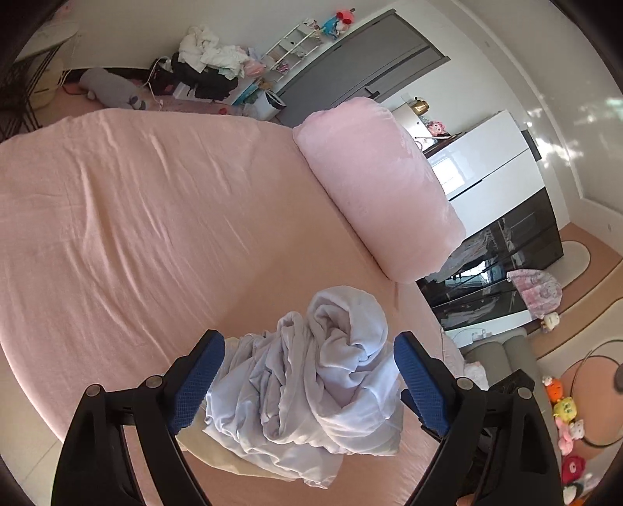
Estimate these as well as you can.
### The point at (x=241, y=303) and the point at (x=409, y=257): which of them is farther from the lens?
point at (x=409, y=257)

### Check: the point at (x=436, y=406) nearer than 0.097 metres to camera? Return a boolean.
true

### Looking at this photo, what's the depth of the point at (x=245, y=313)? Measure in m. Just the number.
0.341

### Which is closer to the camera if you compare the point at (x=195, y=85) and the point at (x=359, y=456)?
point at (x=359, y=456)

